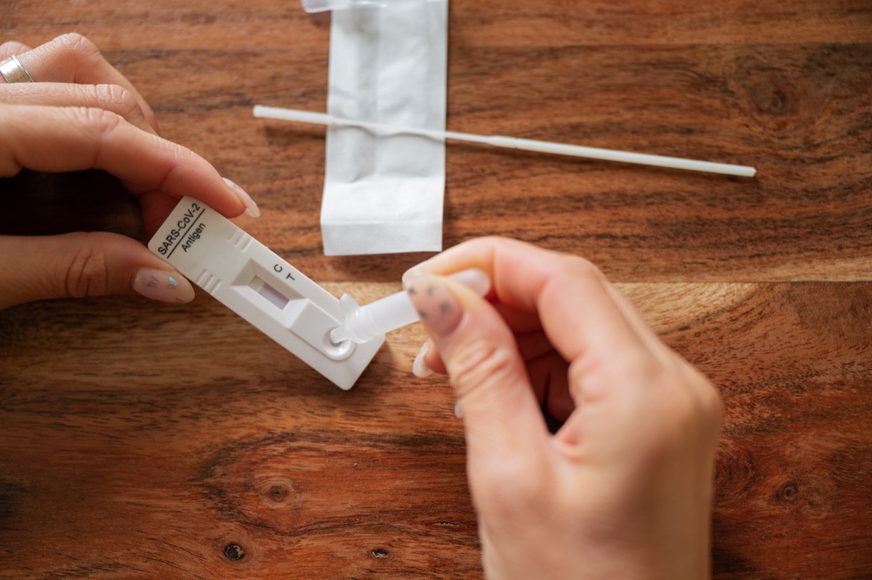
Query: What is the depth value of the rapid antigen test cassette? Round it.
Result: 25 cm.
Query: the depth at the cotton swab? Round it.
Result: 26 cm.
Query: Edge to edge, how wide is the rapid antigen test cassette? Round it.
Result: 2 cm.
